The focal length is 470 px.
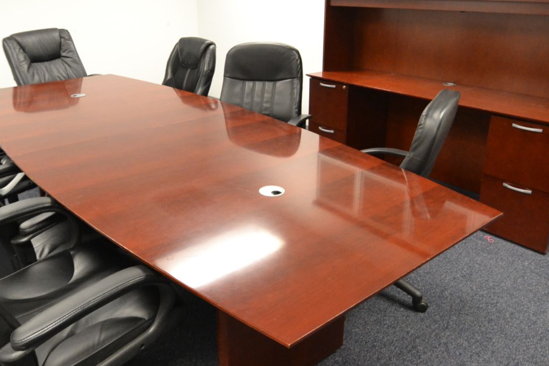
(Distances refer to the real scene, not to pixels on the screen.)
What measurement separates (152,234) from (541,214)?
2235mm

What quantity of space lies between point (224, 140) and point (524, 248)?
1.90 meters

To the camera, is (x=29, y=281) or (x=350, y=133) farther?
(x=350, y=133)

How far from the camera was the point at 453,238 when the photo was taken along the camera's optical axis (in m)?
1.43

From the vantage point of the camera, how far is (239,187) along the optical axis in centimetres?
175

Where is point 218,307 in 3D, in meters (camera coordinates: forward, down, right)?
(1.16, 0.29, -0.13)

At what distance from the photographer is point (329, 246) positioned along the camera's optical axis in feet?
4.53

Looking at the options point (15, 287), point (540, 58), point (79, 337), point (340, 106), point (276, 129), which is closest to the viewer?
point (79, 337)

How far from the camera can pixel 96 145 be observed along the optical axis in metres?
2.21

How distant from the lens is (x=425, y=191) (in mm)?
1726

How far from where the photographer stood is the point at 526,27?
288cm

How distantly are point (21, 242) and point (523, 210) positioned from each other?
8.42 feet

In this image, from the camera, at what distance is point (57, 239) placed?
2.02m

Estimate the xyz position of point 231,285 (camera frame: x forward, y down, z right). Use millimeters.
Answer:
(1217, 253, -106)

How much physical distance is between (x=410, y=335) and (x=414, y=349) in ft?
0.26

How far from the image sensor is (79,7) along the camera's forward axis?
4.82 meters

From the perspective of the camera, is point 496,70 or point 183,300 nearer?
point 183,300

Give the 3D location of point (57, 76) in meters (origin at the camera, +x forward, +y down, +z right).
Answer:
(3.83, -0.89, -1.80)

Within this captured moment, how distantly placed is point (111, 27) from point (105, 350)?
4.51 metres

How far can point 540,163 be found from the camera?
256 cm

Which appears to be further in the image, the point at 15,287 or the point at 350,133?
the point at 350,133

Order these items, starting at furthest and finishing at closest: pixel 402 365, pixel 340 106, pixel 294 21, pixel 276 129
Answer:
pixel 294 21, pixel 340 106, pixel 276 129, pixel 402 365

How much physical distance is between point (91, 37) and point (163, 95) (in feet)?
7.84
